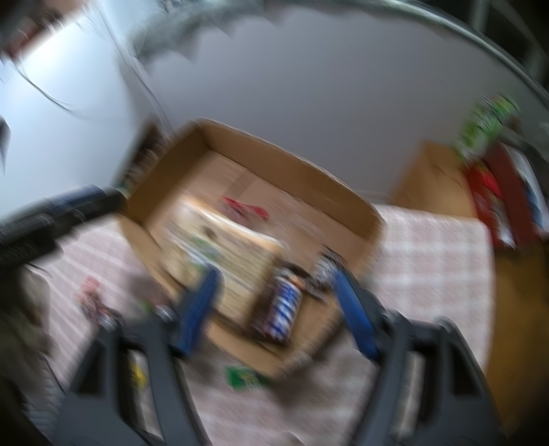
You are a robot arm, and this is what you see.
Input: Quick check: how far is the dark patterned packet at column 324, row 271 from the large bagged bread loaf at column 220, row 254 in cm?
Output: 9.7 centimeters
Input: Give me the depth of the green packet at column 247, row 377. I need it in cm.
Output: 16.9 centimeters
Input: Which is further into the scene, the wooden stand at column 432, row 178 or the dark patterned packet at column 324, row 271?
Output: the wooden stand
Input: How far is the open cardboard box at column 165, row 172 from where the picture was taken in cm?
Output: 24.9 centimeters
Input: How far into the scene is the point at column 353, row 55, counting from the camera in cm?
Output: 38.1 centimeters
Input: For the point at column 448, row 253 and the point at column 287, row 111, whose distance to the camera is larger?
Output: the point at column 287, row 111
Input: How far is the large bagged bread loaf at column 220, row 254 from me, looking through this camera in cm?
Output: 17.1 centimeters
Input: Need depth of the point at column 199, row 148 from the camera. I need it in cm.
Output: 27.7 centimeters
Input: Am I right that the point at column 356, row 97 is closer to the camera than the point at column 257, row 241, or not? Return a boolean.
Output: false
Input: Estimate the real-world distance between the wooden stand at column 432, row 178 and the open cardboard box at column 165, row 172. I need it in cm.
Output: 70.8 centimeters
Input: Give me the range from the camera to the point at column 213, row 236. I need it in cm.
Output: 17.5 centimeters
